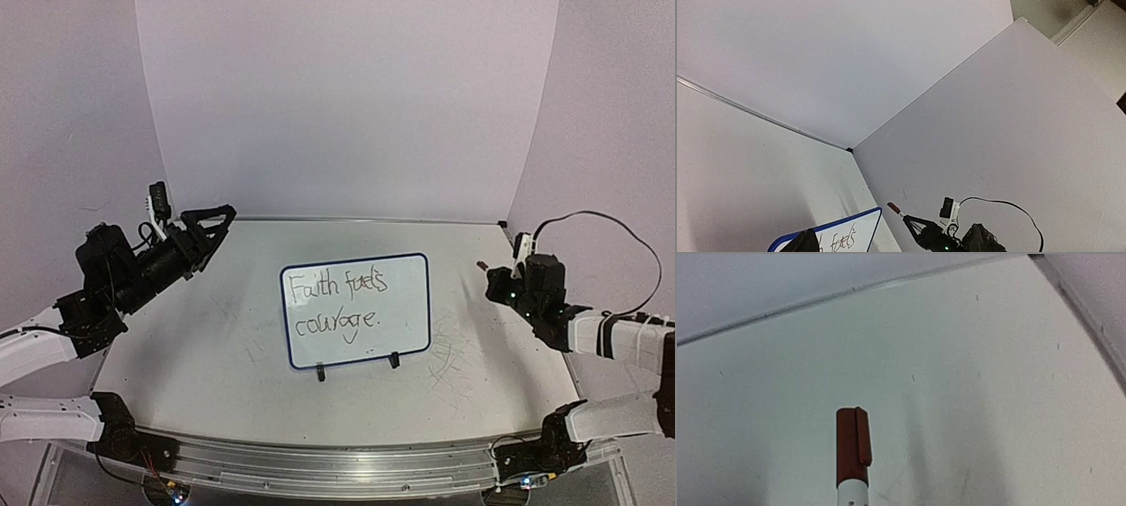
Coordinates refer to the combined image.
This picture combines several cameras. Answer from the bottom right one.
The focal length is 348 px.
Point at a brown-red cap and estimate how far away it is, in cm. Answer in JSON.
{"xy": [853, 462], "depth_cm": 11.5}
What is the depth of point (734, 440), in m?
0.379
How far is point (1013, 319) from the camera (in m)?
0.377
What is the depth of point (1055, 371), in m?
0.312
